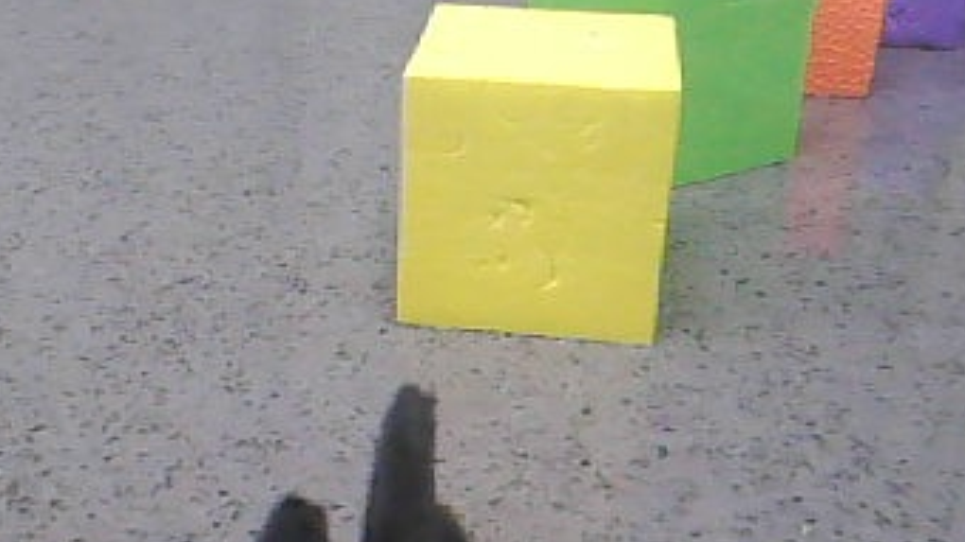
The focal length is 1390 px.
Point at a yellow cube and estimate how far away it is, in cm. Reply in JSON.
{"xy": [540, 109], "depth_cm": 30.1}
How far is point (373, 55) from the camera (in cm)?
52.6
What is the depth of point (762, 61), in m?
0.407
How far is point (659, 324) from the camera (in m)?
0.330
